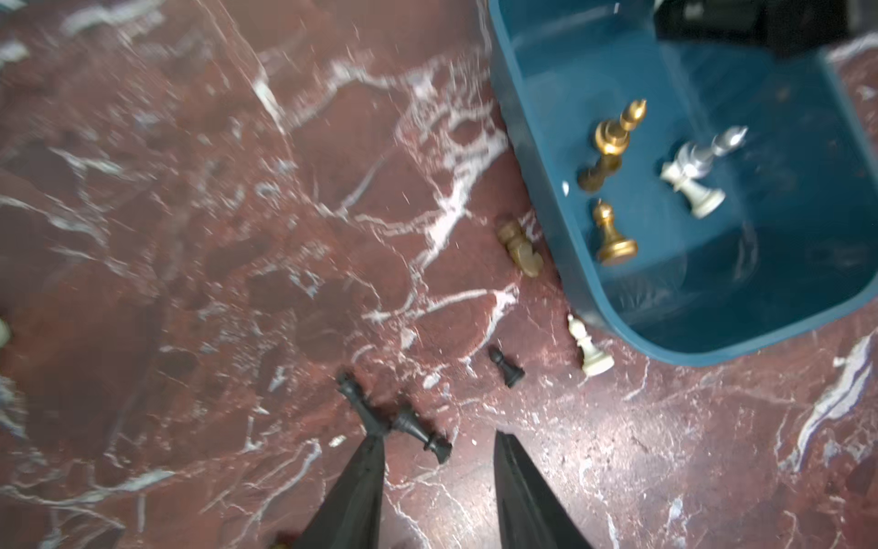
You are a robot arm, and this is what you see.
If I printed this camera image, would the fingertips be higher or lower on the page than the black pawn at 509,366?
Lower
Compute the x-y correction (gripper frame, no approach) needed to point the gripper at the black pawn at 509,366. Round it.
Right: 5 centimetres; down: 6 centimetres
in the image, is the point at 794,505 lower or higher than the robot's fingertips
Lower
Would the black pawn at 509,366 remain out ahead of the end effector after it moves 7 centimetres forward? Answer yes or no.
Yes
